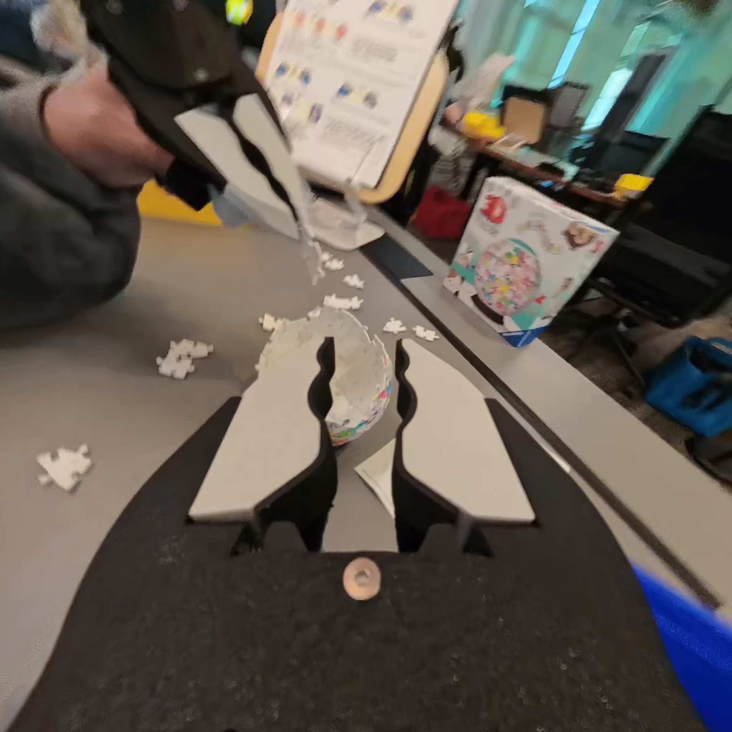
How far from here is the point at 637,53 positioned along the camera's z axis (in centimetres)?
468.2

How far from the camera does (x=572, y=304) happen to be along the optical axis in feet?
6.77

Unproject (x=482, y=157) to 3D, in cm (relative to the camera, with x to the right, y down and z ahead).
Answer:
(94.8, -169.6, 250.0)

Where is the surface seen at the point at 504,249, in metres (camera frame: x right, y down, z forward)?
(0.218, -0.184, 0.483)

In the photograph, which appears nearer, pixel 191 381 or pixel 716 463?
pixel 191 381

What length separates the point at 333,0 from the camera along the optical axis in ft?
1.67

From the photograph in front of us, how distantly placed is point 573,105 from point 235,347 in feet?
11.25

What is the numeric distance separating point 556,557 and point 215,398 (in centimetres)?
32.9

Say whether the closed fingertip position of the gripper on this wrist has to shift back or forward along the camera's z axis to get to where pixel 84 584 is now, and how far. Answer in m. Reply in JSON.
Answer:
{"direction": "back", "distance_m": 0.092}

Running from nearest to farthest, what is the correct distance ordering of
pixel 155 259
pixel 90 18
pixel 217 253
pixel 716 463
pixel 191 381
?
1. pixel 90 18
2. pixel 191 381
3. pixel 155 259
4. pixel 217 253
5. pixel 716 463

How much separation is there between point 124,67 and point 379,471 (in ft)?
1.09

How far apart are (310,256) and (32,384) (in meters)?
0.30

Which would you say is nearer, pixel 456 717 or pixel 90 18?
pixel 456 717

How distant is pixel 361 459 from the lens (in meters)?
0.31

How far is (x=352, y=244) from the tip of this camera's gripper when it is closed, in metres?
0.56

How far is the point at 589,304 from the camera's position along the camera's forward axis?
222.1cm

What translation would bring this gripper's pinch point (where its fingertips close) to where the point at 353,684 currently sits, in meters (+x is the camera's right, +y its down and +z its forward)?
(-0.001, 0.051, -0.104)

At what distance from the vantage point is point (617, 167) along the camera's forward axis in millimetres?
2404

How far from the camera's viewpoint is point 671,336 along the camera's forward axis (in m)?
2.20

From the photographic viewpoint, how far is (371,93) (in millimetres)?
505

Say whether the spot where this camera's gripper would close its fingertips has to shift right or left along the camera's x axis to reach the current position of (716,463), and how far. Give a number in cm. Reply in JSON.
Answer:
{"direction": "right", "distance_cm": 154.5}

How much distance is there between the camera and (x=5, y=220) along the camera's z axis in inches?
8.85

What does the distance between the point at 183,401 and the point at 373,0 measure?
0.68 meters

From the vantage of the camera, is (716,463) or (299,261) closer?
(299,261)

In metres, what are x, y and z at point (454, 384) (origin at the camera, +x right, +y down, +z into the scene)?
(0.028, 0.006, 0.098)

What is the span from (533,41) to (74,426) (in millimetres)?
6864

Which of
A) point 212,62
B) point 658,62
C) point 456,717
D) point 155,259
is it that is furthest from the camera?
point 658,62
